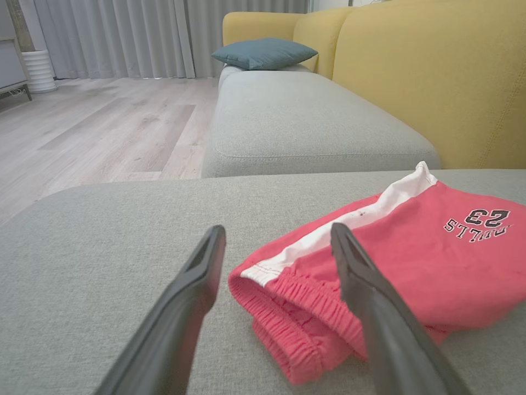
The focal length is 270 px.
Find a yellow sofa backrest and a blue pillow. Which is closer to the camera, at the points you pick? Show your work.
Yellow sofa backrest: at (497, 73), depth ≈ 52.1 cm
Blue pillow: at (268, 54), depth ≈ 148.7 cm
Compare the depths: 52.1 < 148.7
Answer: yellow sofa backrest
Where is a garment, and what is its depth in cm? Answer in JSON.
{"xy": [465, 250], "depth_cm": 23.4}
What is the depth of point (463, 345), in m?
0.182
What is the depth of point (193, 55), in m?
3.231
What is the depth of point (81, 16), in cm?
284.8
